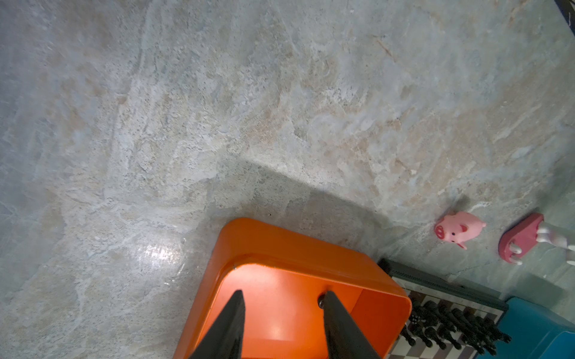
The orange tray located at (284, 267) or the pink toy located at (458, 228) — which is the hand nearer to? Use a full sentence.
The jaws are nearer to one of the orange tray and the pink toy located at (458, 228), namely the orange tray.
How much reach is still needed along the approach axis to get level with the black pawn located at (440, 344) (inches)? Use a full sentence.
The along-axis distance from the fingertips to the black pawn located at (440, 344) works out to 3.4 inches.
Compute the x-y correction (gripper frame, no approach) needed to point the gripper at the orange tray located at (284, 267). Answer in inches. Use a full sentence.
It's 0.1 inches right and 0.9 inches down in the gripper's frame.
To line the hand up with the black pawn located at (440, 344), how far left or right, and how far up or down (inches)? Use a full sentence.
The end effector points straight at the black pawn located at (440, 344) after shifting 8.3 inches right and 8.3 inches down.
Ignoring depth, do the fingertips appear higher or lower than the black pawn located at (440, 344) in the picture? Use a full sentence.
In the picture, the fingertips appear higher than the black pawn located at (440, 344).
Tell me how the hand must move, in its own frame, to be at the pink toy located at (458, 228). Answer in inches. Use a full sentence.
It's 8.1 inches right, 2.4 inches down and 4.9 inches forward in the gripper's frame.
